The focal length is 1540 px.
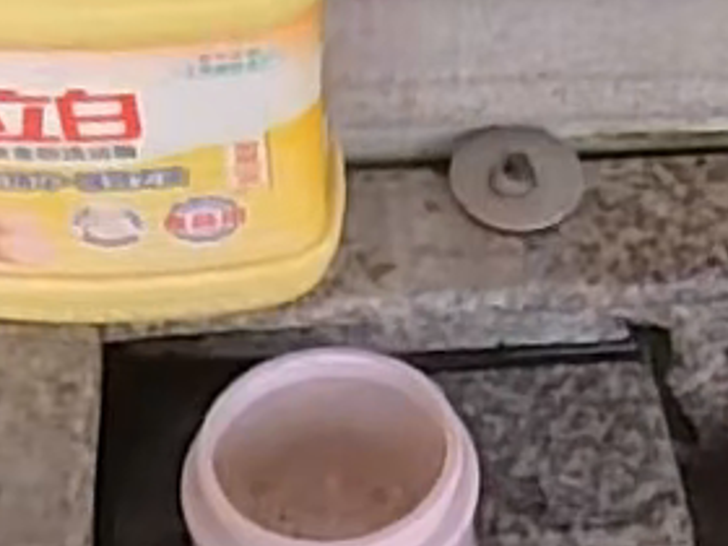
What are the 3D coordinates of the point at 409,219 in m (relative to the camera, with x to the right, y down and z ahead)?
(0.016, -0.019, 0.540)

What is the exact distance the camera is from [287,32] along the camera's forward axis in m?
0.396

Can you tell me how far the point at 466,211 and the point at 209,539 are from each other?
0.139 meters

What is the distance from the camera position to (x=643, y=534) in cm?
57.5

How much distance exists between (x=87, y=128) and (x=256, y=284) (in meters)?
0.097

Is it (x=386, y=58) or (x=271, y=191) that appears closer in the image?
(x=271, y=191)

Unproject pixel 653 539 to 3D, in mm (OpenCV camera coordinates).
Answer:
(108, 100, 574)

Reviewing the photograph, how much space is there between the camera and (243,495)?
579mm

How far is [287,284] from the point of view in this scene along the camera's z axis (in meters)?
0.498

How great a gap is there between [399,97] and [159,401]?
0.542 feet

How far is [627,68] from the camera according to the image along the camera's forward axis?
0.523 meters

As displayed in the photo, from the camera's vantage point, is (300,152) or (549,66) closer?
(300,152)

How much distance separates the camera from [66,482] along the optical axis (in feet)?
1.575

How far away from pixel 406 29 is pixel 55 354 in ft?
0.507

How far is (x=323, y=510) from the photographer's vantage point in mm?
585

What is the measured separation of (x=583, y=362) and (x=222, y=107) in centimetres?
26.6

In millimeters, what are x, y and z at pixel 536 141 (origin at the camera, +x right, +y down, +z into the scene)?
(62, -47, 551)

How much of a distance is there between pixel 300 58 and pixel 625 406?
0.267 metres

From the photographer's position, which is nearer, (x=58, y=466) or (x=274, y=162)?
(x=274, y=162)

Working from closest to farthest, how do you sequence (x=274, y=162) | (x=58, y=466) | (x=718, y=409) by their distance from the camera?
(x=274, y=162) < (x=58, y=466) < (x=718, y=409)

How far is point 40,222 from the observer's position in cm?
45.2

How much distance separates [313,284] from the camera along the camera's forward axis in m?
0.504

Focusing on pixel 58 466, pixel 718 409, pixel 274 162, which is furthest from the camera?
pixel 718 409
